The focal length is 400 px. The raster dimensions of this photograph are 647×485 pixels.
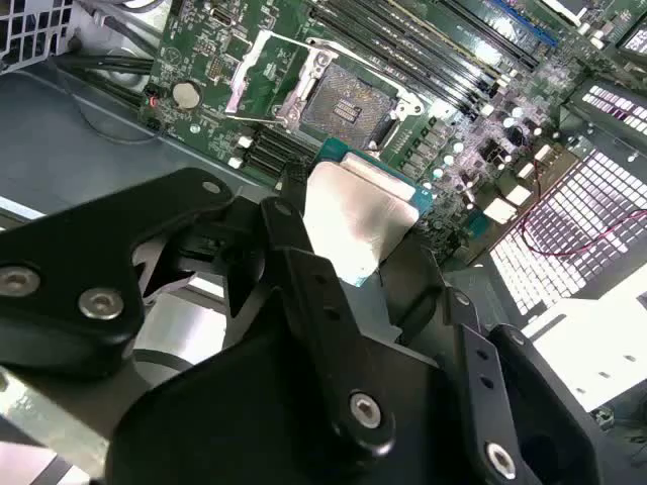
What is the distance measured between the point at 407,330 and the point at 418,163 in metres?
0.235

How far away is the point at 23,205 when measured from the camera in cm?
19.6

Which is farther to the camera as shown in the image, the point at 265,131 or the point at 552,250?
the point at 265,131

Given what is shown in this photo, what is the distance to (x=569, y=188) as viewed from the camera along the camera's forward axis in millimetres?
294

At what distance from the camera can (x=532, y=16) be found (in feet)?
0.808

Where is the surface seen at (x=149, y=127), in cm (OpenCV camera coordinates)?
(-13.8, -9.0, 32.0)

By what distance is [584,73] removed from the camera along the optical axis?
0.294 meters

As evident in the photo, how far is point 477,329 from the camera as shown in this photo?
10.6 centimetres

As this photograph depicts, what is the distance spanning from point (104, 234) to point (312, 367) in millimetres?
44

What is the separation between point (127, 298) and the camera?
64mm

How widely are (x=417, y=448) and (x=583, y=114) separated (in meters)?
0.315

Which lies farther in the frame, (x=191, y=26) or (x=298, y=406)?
(x=191, y=26)

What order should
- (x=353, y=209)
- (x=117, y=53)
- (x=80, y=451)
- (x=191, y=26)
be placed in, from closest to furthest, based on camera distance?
(x=80, y=451)
(x=353, y=209)
(x=191, y=26)
(x=117, y=53)

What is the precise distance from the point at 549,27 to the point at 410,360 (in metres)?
0.251

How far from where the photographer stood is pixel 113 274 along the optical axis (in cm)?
6.6

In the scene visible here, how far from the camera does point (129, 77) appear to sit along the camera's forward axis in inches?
12.54

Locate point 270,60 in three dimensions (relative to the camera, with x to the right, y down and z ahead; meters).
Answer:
(-0.038, -0.133, 0.294)
